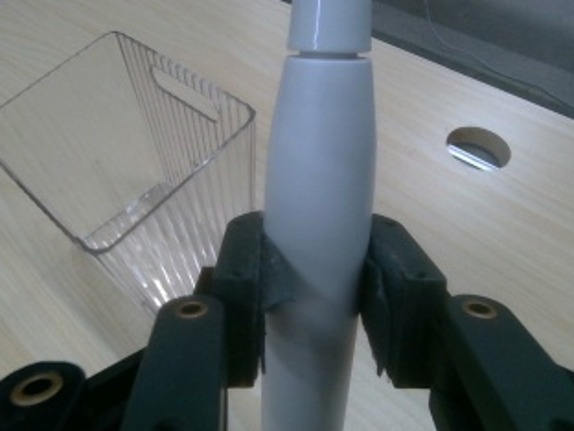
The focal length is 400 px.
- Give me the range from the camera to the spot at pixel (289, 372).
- Around 9.6 centimetres.
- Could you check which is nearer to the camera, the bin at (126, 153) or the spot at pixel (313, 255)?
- The spot at pixel (313, 255).
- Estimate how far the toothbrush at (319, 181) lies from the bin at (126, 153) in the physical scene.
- Around 21.3 centimetres.
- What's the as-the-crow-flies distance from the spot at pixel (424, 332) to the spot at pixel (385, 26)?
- Around 183.5 centimetres.
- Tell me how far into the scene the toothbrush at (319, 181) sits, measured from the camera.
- Around 8.1 centimetres.
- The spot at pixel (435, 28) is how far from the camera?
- Around 167.6 centimetres.
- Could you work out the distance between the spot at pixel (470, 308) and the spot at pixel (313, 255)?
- Around 3.1 centimetres.
